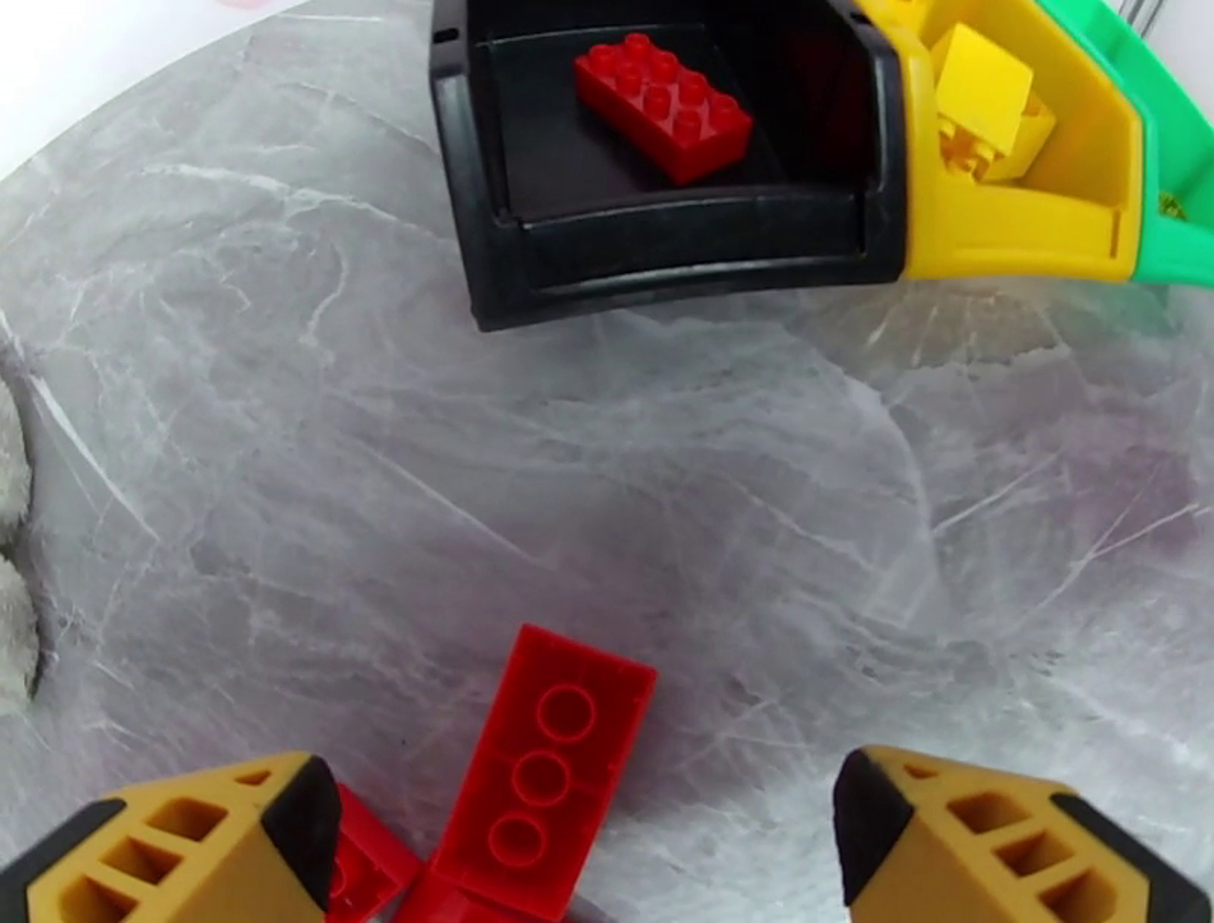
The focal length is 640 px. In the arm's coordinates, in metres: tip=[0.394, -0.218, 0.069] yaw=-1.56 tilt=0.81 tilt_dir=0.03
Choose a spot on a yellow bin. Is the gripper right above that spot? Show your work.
Yellow bin: at (1052, 199)
Spot straight below the gripper: (604, 761)
Offset right in the picture ≈ 0.149 m
Offset up in the picture ≈ 0.150 m
Picture right, in the arm's axes = (cos(yaw), sin(yaw)) = (cos(-1.56), sin(-1.56)) = (0.011, -1.000)
Picture up, in the arm's axes = (-sin(yaw), cos(yaw)) = (1.000, 0.011)
Move = offset right × picture right + offset up × picture up = 0.149 × (0.011, -1.000) + 0.150 × (1.000, 0.011) = (0.152, -0.147) m
Target = tip + move = (0.394, -0.218) + (0.152, -0.147) = (0.546, -0.365) m
Distance to move = √(0.152² + (-0.147)²) = 0.211 m
Lined up (within 0.02 m)? 0.211 ≥ 0.02, so no
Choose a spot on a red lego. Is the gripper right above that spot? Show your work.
Red lego: at (692, 129)
Spot straight below the gripper: (604, 761)
Offset right in the picture ≈ 0.030 m
Offset up in the picture ≈ 0.183 m
Picture right, in the arm's axes = (cos(yaw), sin(yaw)) = (cos(-1.56), sin(-1.56)) = (0.011, -1.000)
Picture up, in the arm's axes = (-sin(yaw), cos(yaw)) = (1.000, 0.011)
Move = offset right × picture right + offset up × picture up = 0.030 × (0.011, -1.000) + 0.183 × (1.000, 0.011) = (0.183, -0.028) m
Target = tip + move = (0.394, -0.218) + (0.183, -0.028) = (0.577, -0.246) m
Distance to move = √(0.183² + (-0.028)²) = 0.185 m
Lined up (within 0.02 m)? 0.185 ≥ 0.02, so no
